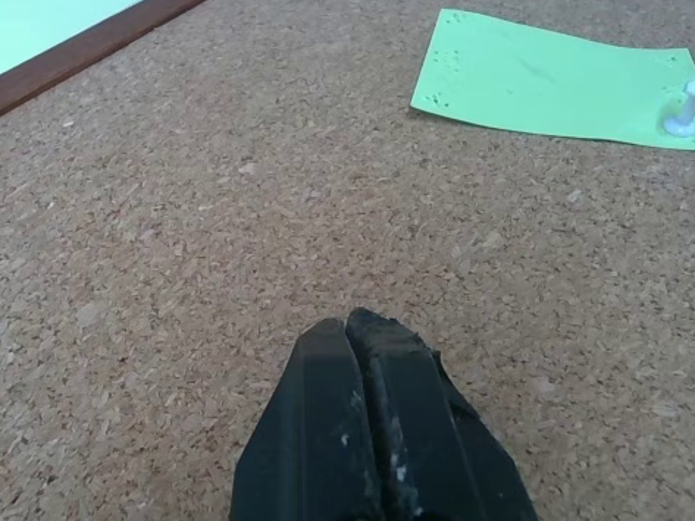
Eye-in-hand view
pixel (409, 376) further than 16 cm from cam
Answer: Nope.
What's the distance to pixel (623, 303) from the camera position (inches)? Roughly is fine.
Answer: Around 4 in.
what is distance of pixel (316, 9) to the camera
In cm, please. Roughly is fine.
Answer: Around 21 cm.
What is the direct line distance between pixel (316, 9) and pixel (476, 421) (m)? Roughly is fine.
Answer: Around 0.17 m.
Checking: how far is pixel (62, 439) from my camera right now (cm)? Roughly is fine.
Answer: Around 9 cm.
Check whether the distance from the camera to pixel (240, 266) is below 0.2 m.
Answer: Yep.
